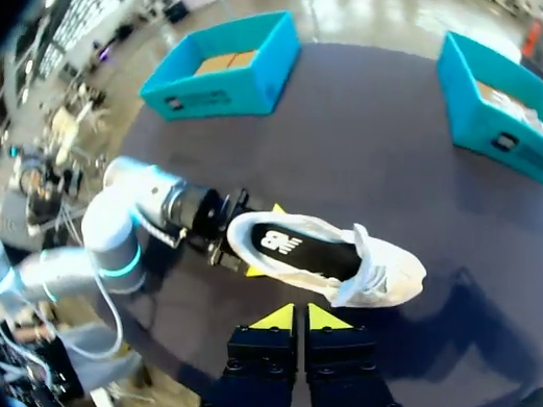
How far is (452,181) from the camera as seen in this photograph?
0.31m

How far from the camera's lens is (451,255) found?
273 mm

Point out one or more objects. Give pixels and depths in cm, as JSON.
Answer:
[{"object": "black insole", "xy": [293, 248], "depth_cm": 32.1}]

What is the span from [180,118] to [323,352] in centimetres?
65.0

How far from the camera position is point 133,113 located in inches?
76.21

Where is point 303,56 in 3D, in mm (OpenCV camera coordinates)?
(75, -425, 524)

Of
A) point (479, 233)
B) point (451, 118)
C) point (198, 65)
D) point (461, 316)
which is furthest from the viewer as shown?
point (198, 65)

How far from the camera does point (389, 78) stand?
0.42 metres

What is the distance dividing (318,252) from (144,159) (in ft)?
1.85

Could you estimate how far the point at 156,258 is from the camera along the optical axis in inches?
17.43

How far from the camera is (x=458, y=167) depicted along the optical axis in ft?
1.02

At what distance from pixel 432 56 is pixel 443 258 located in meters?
0.74

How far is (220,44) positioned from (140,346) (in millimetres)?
906

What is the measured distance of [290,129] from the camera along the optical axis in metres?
0.44

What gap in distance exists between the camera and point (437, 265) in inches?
10.90

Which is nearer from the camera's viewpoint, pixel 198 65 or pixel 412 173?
pixel 412 173

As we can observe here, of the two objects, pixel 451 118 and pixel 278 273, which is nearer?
pixel 278 273

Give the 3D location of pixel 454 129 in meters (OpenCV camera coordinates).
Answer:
(0.369, -0.169, 0.319)
